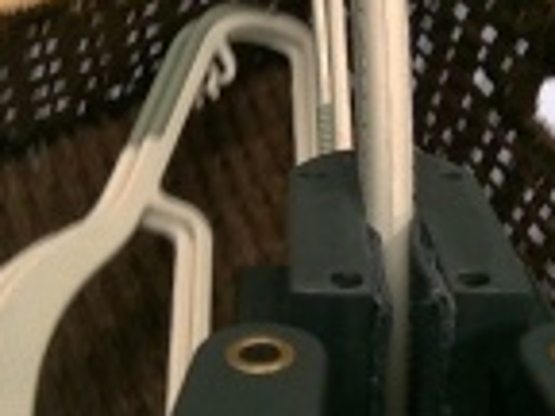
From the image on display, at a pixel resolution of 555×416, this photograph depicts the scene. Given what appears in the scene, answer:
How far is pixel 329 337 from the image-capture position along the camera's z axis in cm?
7.8

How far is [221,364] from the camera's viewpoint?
0.069 meters

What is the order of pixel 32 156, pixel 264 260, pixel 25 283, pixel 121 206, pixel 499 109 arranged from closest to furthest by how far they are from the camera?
pixel 25 283 < pixel 121 206 < pixel 499 109 < pixel 264 260 < pixel 32 156

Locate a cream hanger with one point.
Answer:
(379, 59)

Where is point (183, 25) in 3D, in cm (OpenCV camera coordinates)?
(-4.1, -8.1, 36.6)

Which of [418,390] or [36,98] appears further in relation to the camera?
[36,98]

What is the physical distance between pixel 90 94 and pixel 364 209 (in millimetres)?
289

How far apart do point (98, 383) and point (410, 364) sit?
0.231m

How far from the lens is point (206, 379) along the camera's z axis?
0.067 metres

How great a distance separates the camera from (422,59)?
1.070 ft

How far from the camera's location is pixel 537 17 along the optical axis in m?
0.260

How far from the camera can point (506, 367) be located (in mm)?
74

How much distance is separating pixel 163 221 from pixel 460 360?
21.5 centimetres

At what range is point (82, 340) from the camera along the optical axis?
30.7 cm

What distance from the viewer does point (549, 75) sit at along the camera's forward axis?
26.6 centimetres

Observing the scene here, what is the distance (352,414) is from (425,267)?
16mm

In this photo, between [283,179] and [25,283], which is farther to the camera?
[283,179]

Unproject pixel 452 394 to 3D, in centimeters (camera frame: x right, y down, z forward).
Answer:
(1.6, 1.7, 7.8)
